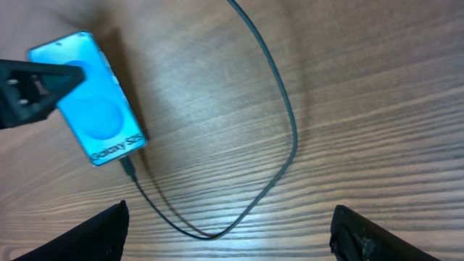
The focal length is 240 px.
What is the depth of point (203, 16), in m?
0.23
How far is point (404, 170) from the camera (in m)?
0.18
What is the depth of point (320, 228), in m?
0.23
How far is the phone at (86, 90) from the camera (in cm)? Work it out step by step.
Physical size ≈ 14.4 cm
Opposite edges: (56, 39), (124, 154)
Size in pixels = √((124 − 56)² + (154 − 39)²) = 134 px
Depth = focal length × physical size / size in pixels = 240 × 14.4 / 134 = 25.8 cm
